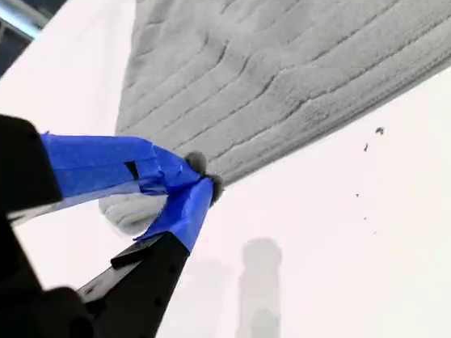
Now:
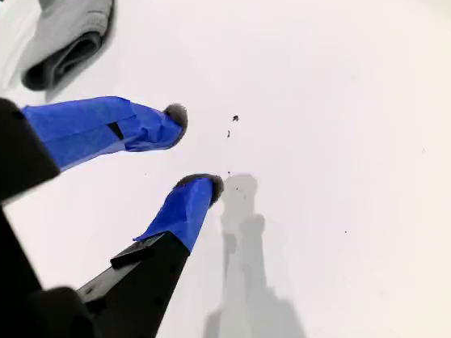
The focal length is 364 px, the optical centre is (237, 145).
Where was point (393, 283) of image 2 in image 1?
out of view
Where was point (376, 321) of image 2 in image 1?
out of view
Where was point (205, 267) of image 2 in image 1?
[312, 285]
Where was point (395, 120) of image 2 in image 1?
out of view
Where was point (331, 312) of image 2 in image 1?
out of view
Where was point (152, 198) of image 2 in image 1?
[258, 186]
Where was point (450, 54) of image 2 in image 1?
out of view
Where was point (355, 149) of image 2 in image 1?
out of view
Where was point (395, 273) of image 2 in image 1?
out of view
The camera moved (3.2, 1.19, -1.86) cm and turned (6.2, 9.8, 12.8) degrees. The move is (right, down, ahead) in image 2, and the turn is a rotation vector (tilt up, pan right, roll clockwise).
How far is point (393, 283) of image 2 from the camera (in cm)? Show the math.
Match in image 1: out of view, so can't triangulate
Depth: about 11.3 cm
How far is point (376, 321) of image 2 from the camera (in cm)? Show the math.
Match in image 1: out of view, so can't triangulate
Depth: about 11.3 cm
